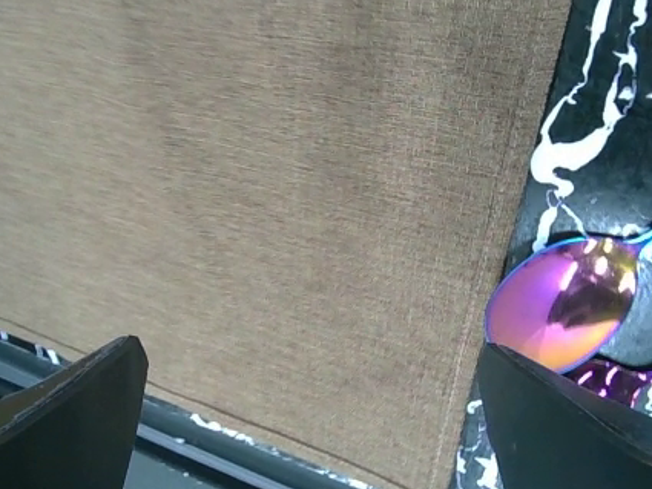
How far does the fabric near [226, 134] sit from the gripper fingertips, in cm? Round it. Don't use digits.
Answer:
fourteen centimetres
